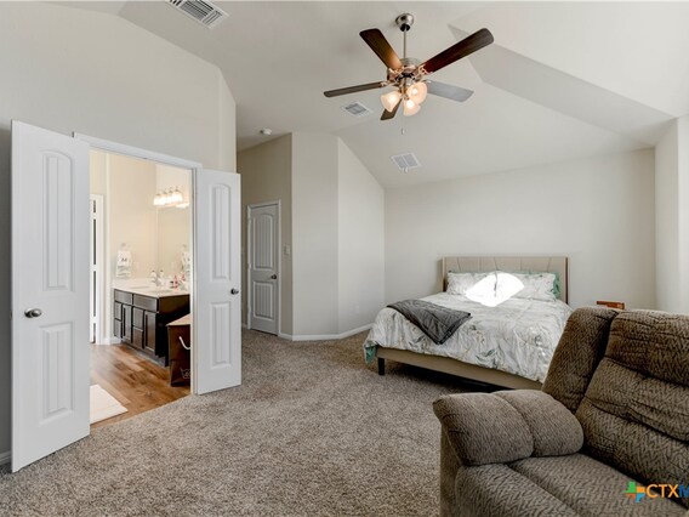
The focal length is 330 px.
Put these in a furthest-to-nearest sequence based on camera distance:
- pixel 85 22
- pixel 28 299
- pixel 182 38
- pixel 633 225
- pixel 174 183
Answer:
pixel 174 183 → pixel 633 225 → pixel 182 38 → pixel 85 22 → pixel 28 299

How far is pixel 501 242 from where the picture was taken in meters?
4.88

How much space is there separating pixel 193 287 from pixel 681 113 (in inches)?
181

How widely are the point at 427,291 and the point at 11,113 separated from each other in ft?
16.9

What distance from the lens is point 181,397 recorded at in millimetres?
2862

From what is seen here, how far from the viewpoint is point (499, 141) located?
4295 millimetres

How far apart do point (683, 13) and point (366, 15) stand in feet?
6.97

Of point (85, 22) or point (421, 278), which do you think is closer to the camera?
point (85, 22)

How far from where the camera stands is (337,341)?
4698 millimetres

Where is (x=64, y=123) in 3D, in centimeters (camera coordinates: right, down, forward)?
(-191, -92, 222)

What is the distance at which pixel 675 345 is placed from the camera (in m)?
1.22

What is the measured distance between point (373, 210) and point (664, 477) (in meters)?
4.92

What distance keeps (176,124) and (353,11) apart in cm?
173

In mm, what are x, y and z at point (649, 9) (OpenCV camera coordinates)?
(2057, -1681, 2257)

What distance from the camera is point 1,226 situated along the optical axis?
6.44ft

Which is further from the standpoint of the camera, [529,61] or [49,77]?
[529,61]

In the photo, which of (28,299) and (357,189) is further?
(357,189)

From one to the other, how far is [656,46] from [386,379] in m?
3.45

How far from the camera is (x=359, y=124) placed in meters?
4.52

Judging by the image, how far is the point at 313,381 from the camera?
323 centimetres

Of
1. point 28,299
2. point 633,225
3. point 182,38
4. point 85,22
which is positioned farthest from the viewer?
point 633,225

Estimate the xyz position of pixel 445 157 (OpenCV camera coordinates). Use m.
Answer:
(1.48, -1.48, 4.83)

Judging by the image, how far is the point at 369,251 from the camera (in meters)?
5.63
